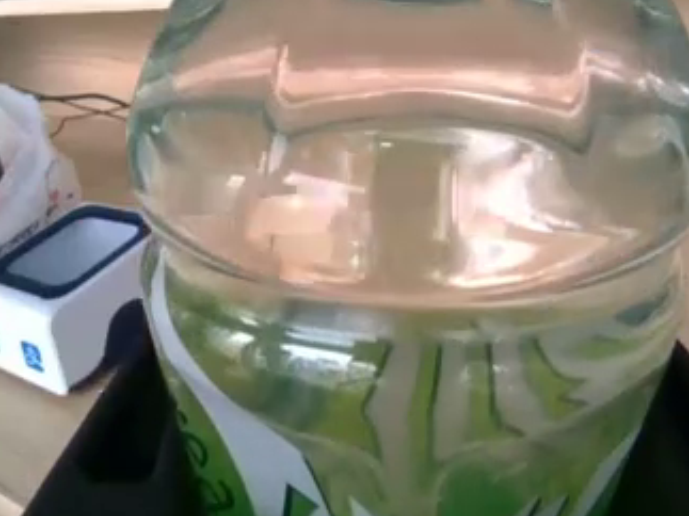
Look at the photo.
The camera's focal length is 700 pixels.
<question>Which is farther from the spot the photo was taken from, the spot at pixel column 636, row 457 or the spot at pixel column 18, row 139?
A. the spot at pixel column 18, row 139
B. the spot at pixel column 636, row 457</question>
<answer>A. the spot at pixel column 18, row 139</answer>
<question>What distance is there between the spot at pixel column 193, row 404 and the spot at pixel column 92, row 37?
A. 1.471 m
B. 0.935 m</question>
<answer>B. 0.935 m</answer>
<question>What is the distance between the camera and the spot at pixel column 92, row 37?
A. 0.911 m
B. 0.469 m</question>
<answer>A. 0.911 m</answer>
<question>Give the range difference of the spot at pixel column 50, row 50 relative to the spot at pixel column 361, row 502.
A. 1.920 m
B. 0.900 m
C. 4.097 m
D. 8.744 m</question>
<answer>B. 0.900 m</answer>
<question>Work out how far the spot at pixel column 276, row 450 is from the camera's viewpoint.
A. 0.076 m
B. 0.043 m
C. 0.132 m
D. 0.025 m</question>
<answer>A. 0.076 m</answer>
